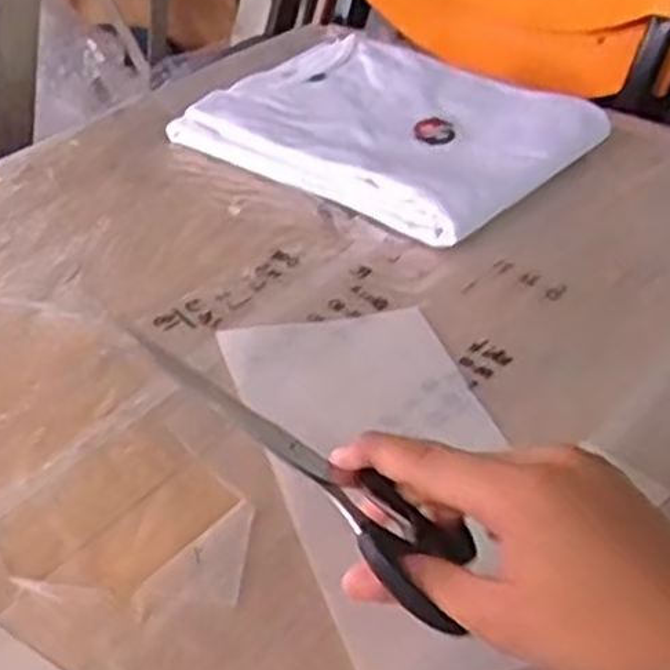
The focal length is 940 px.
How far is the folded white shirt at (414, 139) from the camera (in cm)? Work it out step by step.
Edge pixels: (166, 133), (610, 122)
Real size across the line of sight: about 33.9 cm
Apparent size = sqrt((610 - 166)^2 + (133 - 122)^2) = 444 px
Depth = focal length * real size / apparent size = 940 * 33.9 / 444 = 71.8 cm
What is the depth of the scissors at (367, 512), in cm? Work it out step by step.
Edge pixels: (134, 329), (444, 634)
Real size across the line of sight: about 15.7 cm
Apparent size = sqrt((444 - 134)^2 + (634 - 329)^2) = 435 px
Depth = focal length * real size / apparent size = 940 * 15.7 / 435 = 33.9 cm
